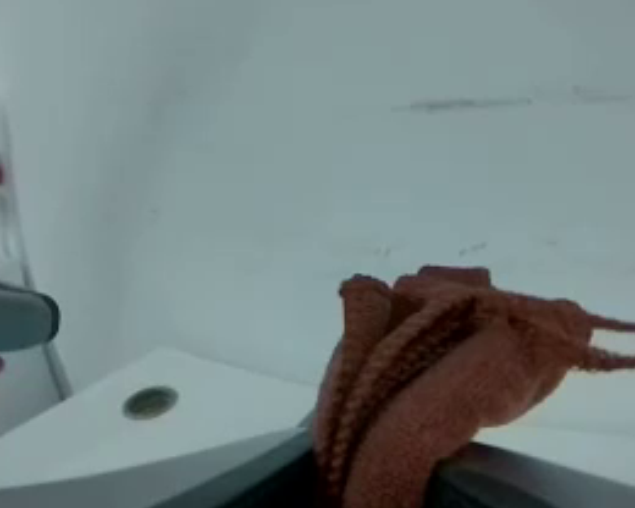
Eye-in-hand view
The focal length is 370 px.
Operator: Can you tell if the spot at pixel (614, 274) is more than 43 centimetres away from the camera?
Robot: no
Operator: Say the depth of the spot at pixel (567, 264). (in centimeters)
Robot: 27.4 centimetres
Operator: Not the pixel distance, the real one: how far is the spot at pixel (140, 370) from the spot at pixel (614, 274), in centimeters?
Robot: 57.2 centimetres
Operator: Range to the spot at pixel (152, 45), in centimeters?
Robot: 48.1 centimetres
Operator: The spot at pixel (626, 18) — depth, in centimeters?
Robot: 20.3 centimetres
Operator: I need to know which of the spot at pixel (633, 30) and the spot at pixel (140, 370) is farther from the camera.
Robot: the spot at pixel (140, 370)
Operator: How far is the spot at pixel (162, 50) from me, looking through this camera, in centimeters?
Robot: 47.2 centimetres
